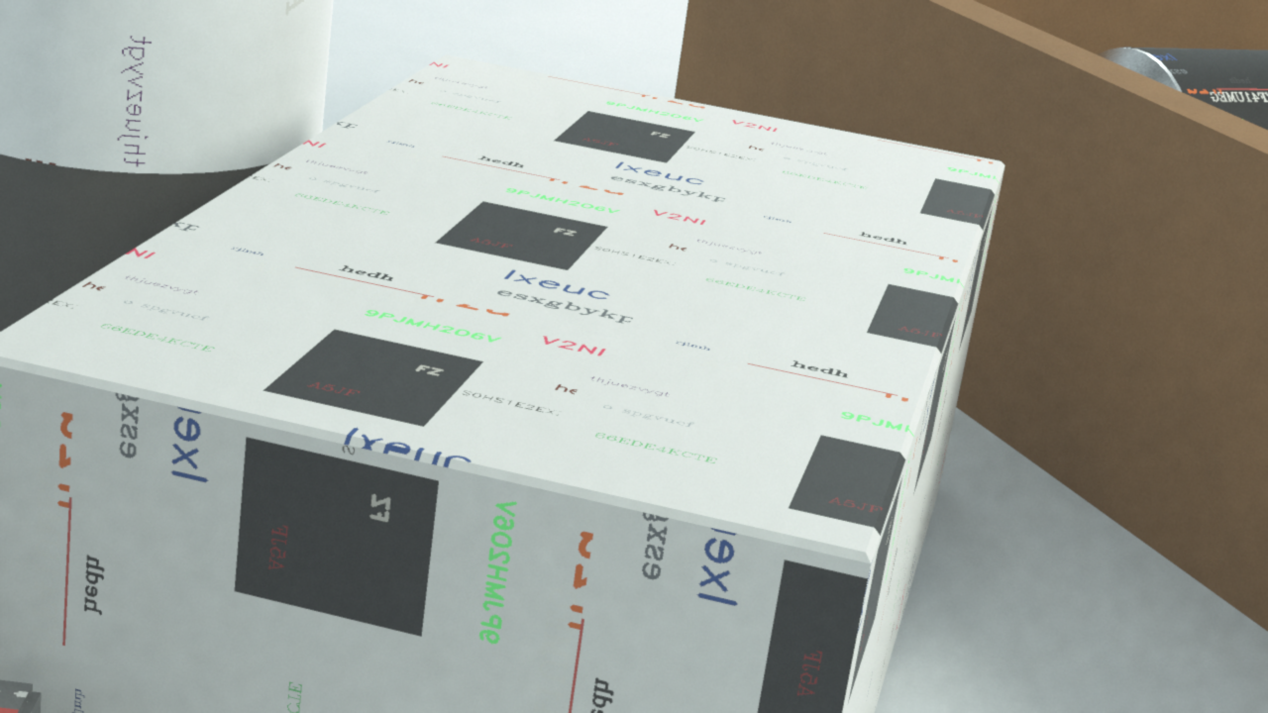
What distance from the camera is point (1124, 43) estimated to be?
587 millimetres

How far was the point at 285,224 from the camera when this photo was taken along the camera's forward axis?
0.984 feet

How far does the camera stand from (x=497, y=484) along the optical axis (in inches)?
9.23

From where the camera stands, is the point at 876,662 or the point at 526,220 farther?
the point at 526,220

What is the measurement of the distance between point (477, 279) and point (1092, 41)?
1.092ft

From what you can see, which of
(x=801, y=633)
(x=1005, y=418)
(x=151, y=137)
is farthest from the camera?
(x=1005, y=418)

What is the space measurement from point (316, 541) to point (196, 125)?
163 millimetres

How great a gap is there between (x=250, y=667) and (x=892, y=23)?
25.3 centimetres

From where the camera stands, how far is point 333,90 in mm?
605

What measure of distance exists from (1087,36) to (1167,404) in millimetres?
216

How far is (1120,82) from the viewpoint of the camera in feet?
1.31

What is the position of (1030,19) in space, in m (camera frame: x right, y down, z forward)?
(0.103, -0.087, 0.570)

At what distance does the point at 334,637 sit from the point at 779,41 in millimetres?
282

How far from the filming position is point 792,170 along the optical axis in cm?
35.9

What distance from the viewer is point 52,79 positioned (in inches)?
14.91

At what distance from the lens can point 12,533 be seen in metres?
0.25

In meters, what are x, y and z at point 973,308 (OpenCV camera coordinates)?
(0.058, -0.008, 0.378)

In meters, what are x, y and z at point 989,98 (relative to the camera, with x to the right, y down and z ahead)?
(0.069, -0.050, 0.430)

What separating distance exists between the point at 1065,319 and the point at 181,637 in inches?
8.36

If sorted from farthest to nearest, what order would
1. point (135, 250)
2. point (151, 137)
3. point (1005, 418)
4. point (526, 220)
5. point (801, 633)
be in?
point (1005, 418) → point (151, 137) → point (526, 220) → point (135, 250) → point (801, 633)

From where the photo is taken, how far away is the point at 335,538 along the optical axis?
0.792 ft

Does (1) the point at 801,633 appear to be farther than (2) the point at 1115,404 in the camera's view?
No

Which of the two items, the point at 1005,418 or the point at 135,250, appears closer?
the point at 135,250
